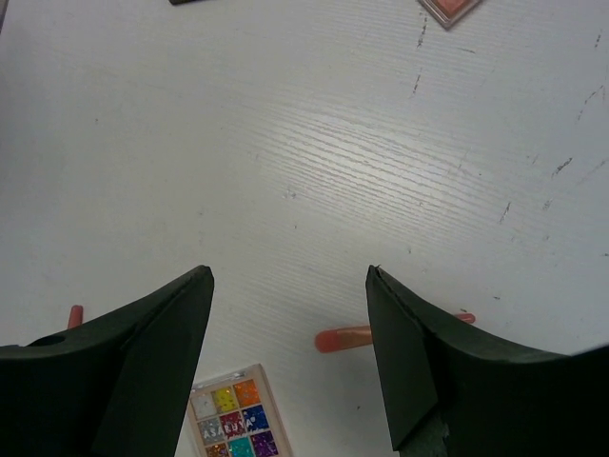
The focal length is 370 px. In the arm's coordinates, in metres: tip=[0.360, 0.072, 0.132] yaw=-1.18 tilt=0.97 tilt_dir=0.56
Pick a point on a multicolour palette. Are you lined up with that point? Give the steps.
Multicolour palette: at (233, 416)
Going straight down, the gripper lands at: (336, 268)
Offset right in the picture: about -0.077 m
Offset up in the picture: about -0.111 m
Picture right, in the arm's axes = (cos(yaw), sin(yaw)) = (cos(-1.18), sin(-1.18)) = (0.381, -0.925)
Picture up, in the arm's axes = (-sin(yaw), cos(yaw)) = (0.925, 0.381)
Move = offset right * picture right + offset up * picture up = -0.077 * (0.381, -0.925) + (-0.111) * (0.925, 0.381) = (-0.132, 0.029) m
Target = tip + move = (0.360, 0.072) + (-0.132, 0.029) = (0.228, 0.101) m
Distance to move = sqrt((-0.132)^2 + 0.029^2) = 0.135 m
Lined up (within 0.02 m)? 0.135 >= 0.02, so no
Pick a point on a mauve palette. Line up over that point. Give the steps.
Mauve palette: at (451, 14)
Going straight down, the gripper lands at: (336, 268)
Offset right in the picture: about 0.079 m
Offset up in the picture: about 0.169 m
Picture right, in the arm's axes = (cos(yaw), sin(yaw)) = (cos(-1.18), sin(-1.18)) = (0.381, -0.925)
Picture up, in the arm's axes = (-sin(yaw), cos(yaw)) = (0.925, 0.381)
Move = offset right * picture right + offset up * picture up = 0.079 * (0.381, -0.925) + 0.169 * (0.925, 0.381) = (0.186, -0.009) m
Target = tip + move = (0.360, 0.072) + (0.186, -0.009) = (0.546, 0.063) m
Distance to move = sqrt(0.186^2 + (-0.009)^2) = 0.186 m
Lined up to begin with (within 0.02 m)? 0.186 >= 0.02, so no
